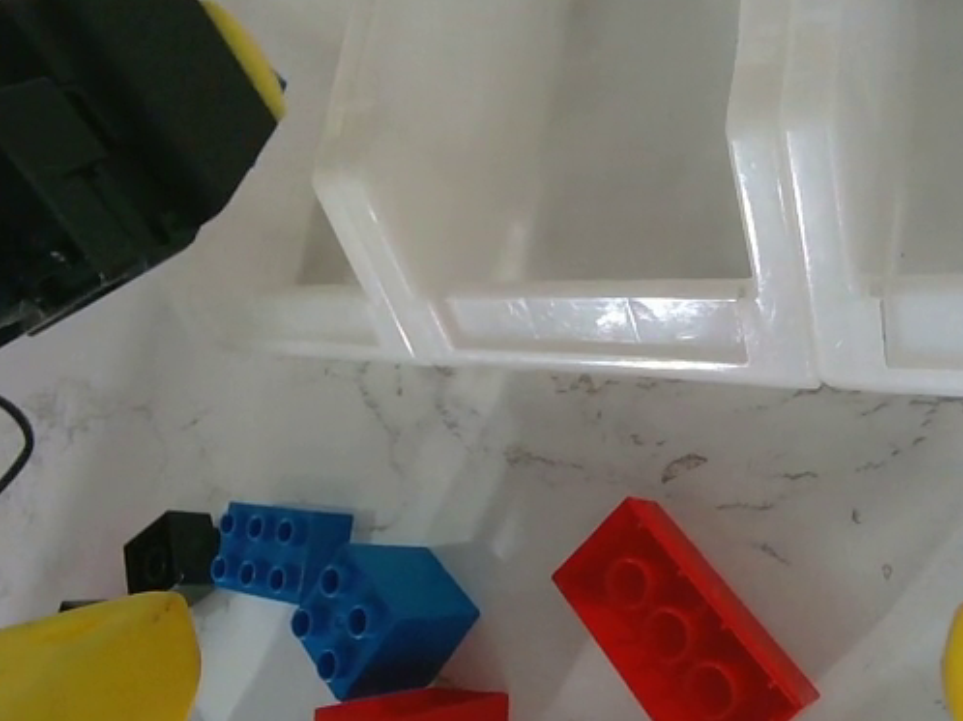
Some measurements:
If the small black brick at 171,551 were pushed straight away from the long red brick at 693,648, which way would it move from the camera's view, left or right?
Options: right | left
left
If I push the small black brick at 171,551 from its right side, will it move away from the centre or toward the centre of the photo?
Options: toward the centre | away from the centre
away from the centre
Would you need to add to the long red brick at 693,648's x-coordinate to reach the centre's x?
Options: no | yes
no
